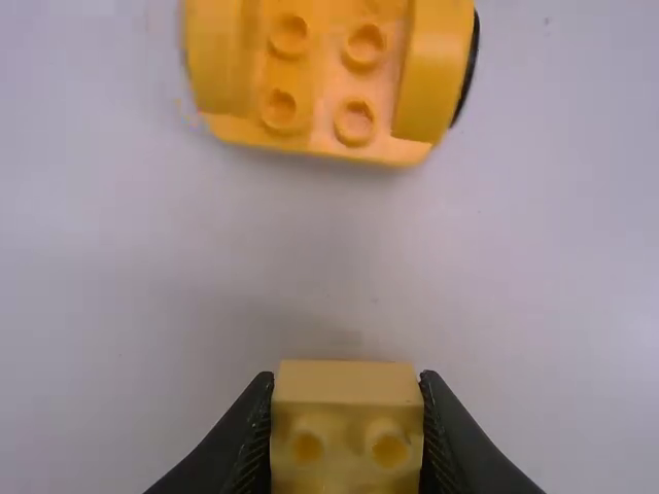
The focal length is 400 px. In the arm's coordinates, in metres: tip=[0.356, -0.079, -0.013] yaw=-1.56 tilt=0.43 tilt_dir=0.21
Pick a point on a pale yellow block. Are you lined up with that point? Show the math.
Pale yellow block: at (346, 412)
Where the gripper would land: (340, 396)
Gap right in the picture: about 0.002 m
Gap up in the picture: about 0.001 m
Picture right, in the arm's axes = (cos(yaw), sin(yaw)) = (cos(-1.56), sin(-1.56)) = (0.011, -1.000)
Picture up, in the arm's axes = (-sin(yaw), cos(yaw)) = (1.000, 0.011)
Move = gap right * picture right + gap up * picture up = 0.002 * (0.011, -1.000) + 0.001 * (1.000, 0.011) = (0.001, -0.002) m
New position = tip + move = (0.356, -0.079) + (0.001, -0.002) = (0.357, -0.081) m
Distance to move = sqrt(0.001^2 + (-0.002)^2) = 0.002 m
Lined up (within 0.02 m)? 0.002 < 0.02, so yes
